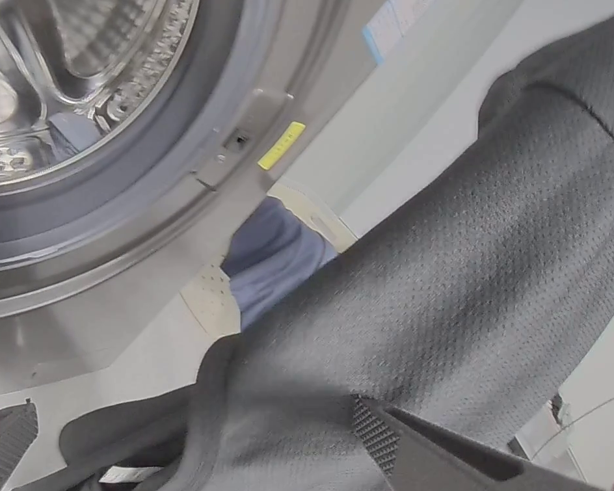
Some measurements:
Pixel (371, 32) lies at roughly 0.277 meters from the camera.
Relative to the camera, pixel (203, 149) sits at a depth of 0.249 meters.
Of pixel (54, 463) and pixel (210, 321), the one nearer the lens is pixel (54, 463).
In terms of distance to the camera, between pixel (326, 160) and pixel (32, 99) the larger belongs to pixel (326, 160).
